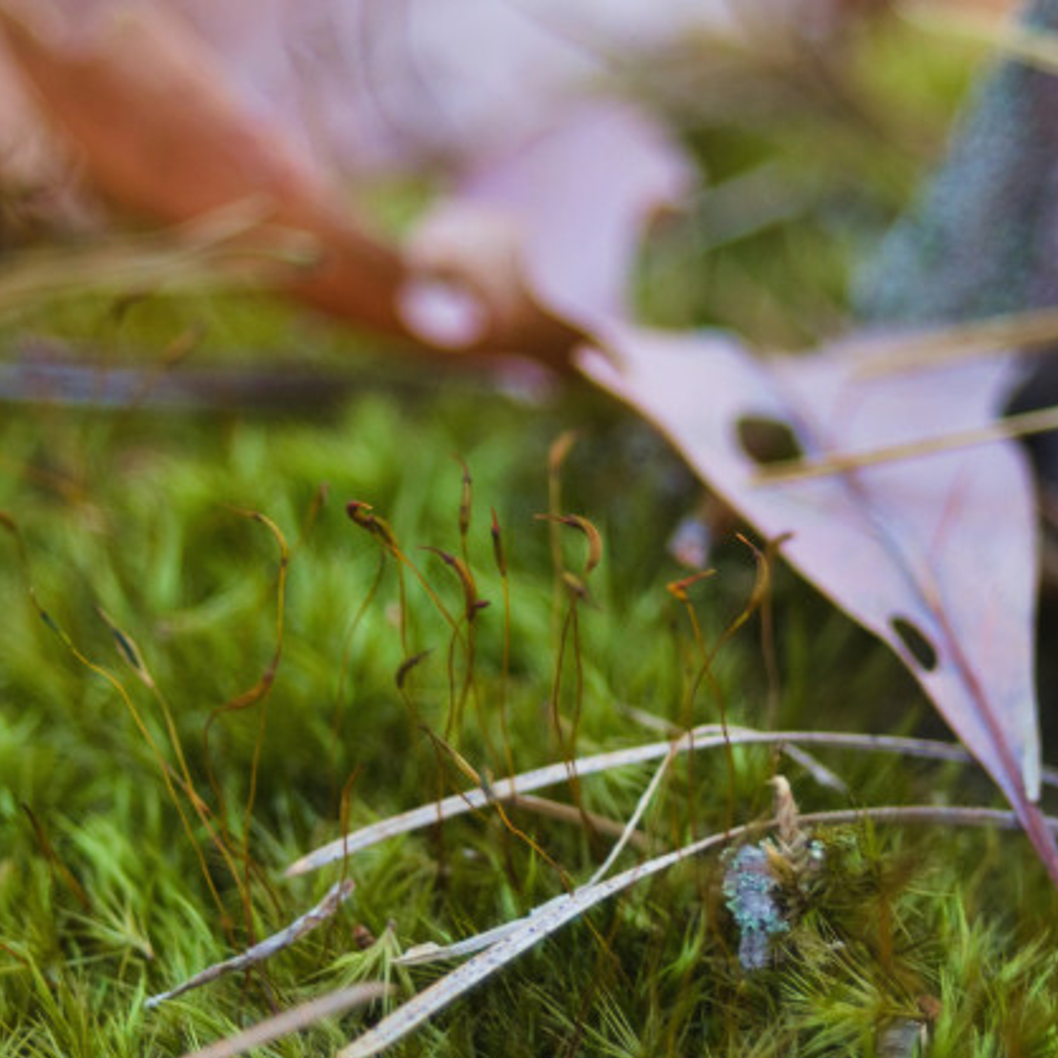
- the point at (525,664) distance to camera (inches): 4.5
- the small twig at pixel (267,942) distance to camera (inches): 3.6
- the point at (945,489) distance to camera (inches): 4.6
- the brown leaf fragment at pixel (889,537) distance to camera (inches): 4.4
- the point at (563,183) distance to camera (inches): 6.4
- the point at (74,912) distance to camera (inches): 3.9
- 3D dist the brown leaf fragment at pixel (889,537) to the small twig at pixel (267,942) (inches): 1.8
- straight-line distance the point at (563,183) to the point at (525,664) (inches): 2.5
